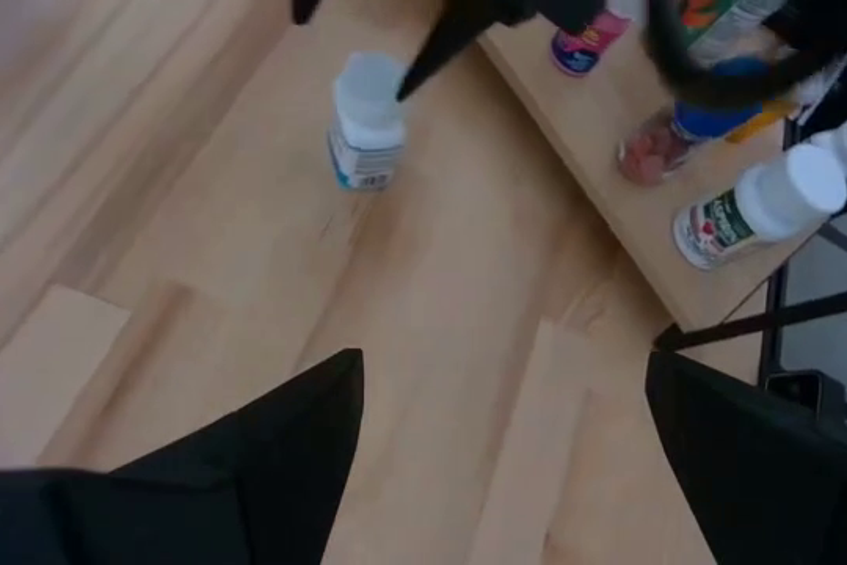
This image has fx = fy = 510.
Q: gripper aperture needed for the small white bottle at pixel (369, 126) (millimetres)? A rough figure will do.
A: 38 millimeters
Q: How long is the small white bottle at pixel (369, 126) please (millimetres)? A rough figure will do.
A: 86 millimeters
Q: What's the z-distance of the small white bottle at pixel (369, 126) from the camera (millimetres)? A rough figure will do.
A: 287 millimeters
